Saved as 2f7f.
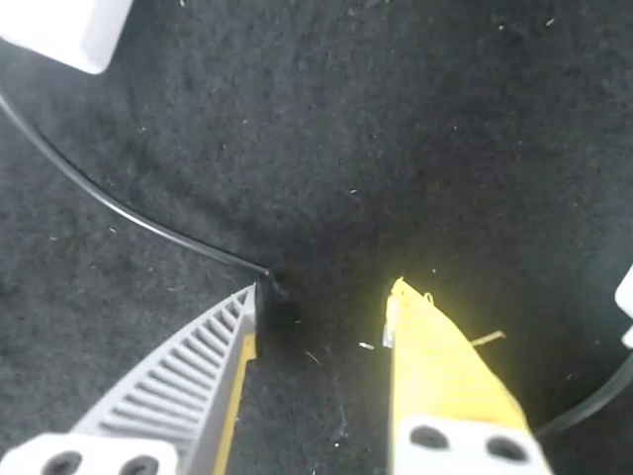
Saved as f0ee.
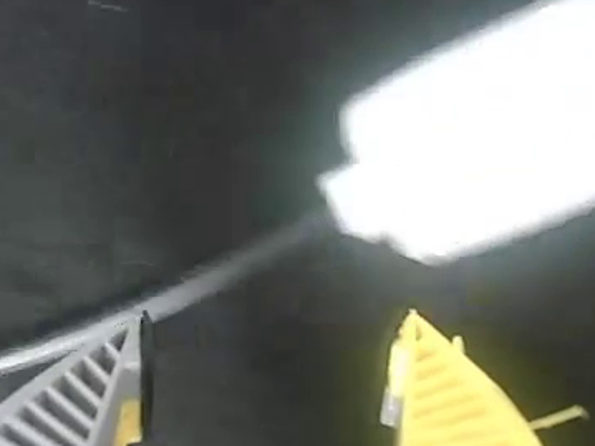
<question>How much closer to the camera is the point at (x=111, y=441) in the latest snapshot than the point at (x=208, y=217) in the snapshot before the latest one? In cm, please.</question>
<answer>2.4 cm.</answer>
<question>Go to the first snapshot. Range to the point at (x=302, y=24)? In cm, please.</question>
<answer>Around 12.2 cm.</answer>
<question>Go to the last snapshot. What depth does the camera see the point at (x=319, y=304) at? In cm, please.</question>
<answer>Around 15.7 cm.</answer>
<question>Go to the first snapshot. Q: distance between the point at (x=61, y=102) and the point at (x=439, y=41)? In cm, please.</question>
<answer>Around 10.3 cm.</answer>
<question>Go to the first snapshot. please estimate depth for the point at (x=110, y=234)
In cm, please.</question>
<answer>Around 12.4 cm.</answer>
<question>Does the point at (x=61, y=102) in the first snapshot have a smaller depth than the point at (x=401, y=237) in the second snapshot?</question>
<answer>Yes.</answer>
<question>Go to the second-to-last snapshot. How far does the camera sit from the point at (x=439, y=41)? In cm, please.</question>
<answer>Around 12.3 cm.</answer>
